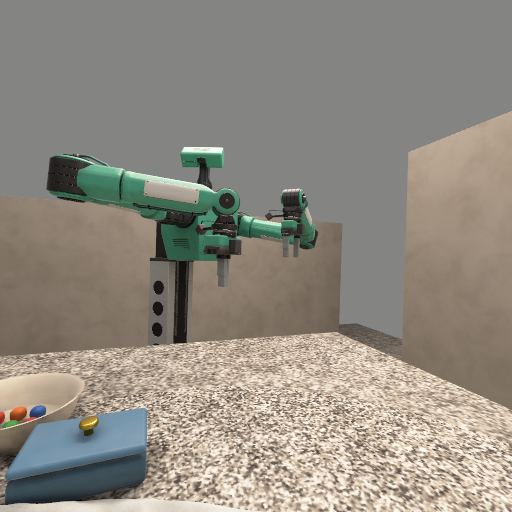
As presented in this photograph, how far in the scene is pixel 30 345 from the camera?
220.5 cm

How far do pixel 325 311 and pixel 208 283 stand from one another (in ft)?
4.406

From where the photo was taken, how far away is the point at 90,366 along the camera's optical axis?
73.9 centimetres

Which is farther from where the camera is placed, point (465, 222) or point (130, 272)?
point (130, 272)

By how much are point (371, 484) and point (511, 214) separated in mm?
1542

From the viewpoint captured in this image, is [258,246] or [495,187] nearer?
[495,187]

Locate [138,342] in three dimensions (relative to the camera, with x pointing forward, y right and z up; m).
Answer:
(2.467, -1.034, -0.761)

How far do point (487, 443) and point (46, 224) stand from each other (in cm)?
276.5

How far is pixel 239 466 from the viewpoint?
0.406 m

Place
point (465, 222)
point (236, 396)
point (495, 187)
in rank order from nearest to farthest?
point (236, 396) < point (495, 187) < point (465, 222)

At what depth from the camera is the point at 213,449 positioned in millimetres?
439

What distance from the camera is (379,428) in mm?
508

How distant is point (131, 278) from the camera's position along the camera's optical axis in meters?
2.442

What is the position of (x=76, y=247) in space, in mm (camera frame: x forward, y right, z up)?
(2301, -1473, 70)

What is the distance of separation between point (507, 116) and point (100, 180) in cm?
183.5

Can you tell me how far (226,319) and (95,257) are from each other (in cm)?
127.6

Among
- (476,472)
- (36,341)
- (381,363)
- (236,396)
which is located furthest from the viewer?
(36,341)

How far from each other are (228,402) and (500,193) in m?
1.642

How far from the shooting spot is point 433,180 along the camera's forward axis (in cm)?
174.7

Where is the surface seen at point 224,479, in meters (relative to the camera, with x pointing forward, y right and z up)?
(0.382, -0.043, -0.304)

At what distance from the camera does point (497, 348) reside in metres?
1.395

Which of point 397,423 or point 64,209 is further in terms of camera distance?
point 64,209

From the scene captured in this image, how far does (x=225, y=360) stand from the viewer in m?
0.810
